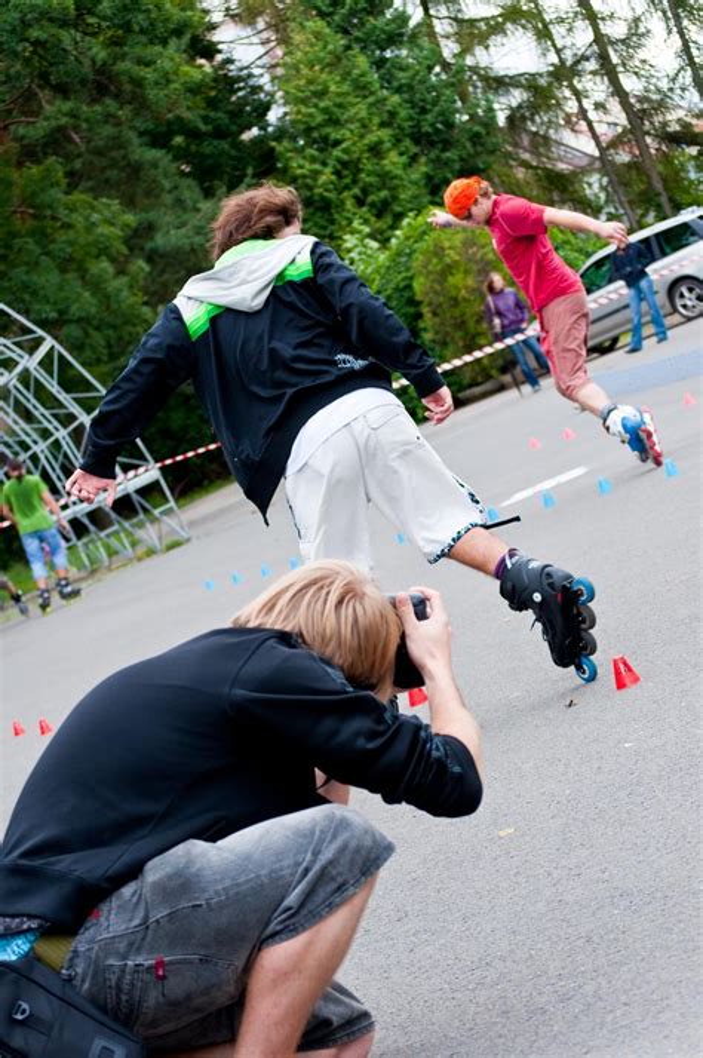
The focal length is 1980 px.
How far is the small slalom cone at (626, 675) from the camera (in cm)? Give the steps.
Endpoints: (620, 655), (629, 688)
Physical size: about 11.2 cm
Size in the image = sqrt((629 - 620)^2 + (688 - 655)^2) = 34 px
Distance = focal length * physical size / size in the image = 1980 * 11.2 / 34 = 652.2 cm
